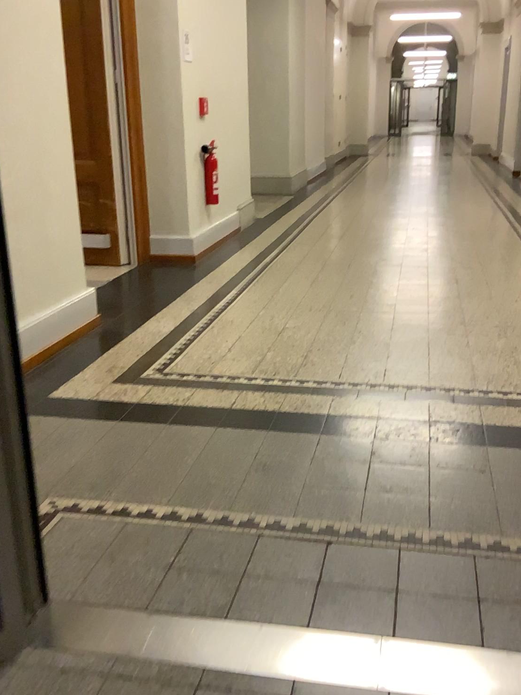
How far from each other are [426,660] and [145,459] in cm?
129

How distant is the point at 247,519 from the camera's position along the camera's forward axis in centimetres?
222

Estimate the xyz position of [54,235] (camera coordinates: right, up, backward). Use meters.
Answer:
(-1.03, 0.56, -3.76)

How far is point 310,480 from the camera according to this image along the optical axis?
8.00 feet

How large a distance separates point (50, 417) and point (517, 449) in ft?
5.90

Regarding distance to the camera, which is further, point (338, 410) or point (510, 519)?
point (338, 410)

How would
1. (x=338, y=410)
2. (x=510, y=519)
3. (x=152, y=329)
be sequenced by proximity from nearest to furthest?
1. (x=510, y=519)
2. (x=338, y=410)
3. (x=152, y=329)

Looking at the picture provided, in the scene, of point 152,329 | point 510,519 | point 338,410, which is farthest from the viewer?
point 152,329

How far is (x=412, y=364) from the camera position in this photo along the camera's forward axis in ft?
11.5

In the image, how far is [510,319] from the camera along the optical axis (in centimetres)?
418

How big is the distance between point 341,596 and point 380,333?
2268 mm

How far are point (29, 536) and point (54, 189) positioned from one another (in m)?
2.39

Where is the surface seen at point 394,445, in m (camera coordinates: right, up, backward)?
(0.49, -0.36, -2.68)

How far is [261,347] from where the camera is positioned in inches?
149

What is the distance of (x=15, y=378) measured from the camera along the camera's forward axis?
1.67 m

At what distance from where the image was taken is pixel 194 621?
1.79 m

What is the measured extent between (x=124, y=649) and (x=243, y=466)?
92 cm

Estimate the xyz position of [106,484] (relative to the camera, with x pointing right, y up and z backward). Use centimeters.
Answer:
(-50, -45, -245)

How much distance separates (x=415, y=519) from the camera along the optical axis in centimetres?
220

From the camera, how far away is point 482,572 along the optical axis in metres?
1.94

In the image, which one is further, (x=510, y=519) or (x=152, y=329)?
(x=152, y=329)

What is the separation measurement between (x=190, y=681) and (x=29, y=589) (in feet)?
1.41
